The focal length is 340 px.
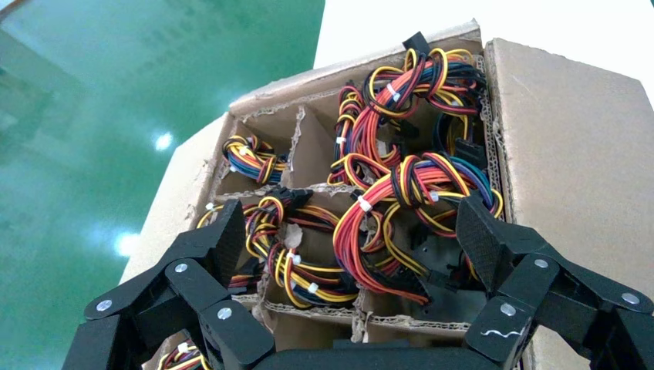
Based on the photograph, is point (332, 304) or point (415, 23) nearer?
point (332, 304)

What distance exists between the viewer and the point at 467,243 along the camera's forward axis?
0.477 feet

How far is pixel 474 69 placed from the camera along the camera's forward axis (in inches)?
8.46

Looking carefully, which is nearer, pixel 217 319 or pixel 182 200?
pixel 217 319

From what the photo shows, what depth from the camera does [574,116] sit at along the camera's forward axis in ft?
0.734

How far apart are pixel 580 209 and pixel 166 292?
0.210 m

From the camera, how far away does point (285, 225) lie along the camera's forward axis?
28.3cm

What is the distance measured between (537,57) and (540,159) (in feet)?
0.315

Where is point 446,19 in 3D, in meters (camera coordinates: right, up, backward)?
(0.215, 0.308, -0.607)

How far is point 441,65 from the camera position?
0.666 feet

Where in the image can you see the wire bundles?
(401,208)

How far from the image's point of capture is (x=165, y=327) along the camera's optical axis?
103 mm

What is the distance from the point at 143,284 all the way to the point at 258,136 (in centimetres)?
29.0

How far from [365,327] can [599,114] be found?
0.216m

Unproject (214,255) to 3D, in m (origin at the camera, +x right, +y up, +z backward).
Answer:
(-0.041, -0.024, -0.122)

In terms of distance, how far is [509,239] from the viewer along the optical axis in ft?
0.391

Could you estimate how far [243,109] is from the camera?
1.173 feet
